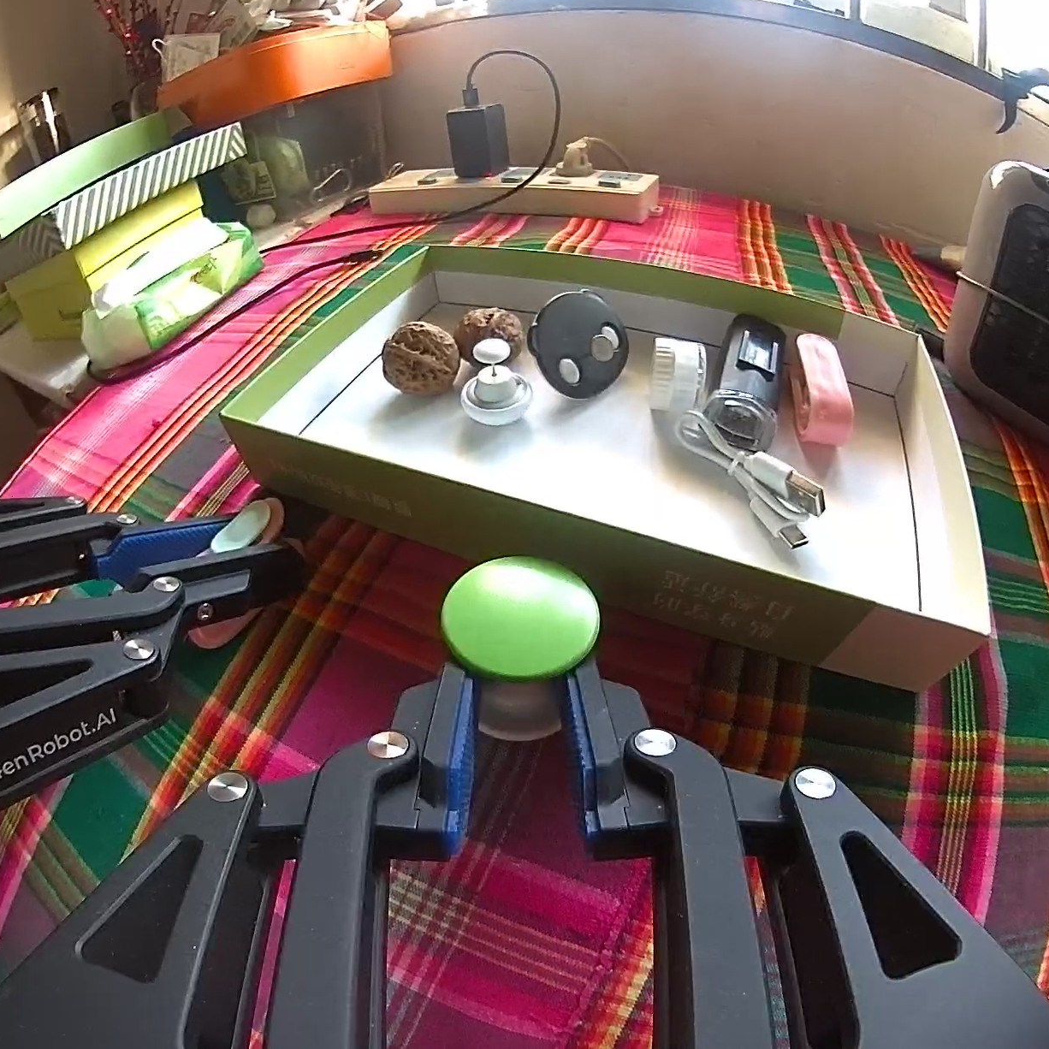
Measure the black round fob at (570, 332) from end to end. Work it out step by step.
Actual size ≈ 4.0 cm
Opposite edges: (548, 301), (610, 387)
Size in pixels = √((610 − 548)² + (387 − 301)²) = 106 px
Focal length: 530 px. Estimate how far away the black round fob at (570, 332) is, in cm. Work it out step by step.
Distance = focal length × actual size / size in pixels = 530 × 4.0 / 106 = 20.0 cm
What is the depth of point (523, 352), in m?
0.223
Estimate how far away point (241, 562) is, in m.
0.131
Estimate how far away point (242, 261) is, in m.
0.318
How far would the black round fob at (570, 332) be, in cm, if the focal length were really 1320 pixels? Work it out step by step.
Distance = focal length × actual size / size in pixels = 1320 × 4.0 / 106 = 49.8 cm
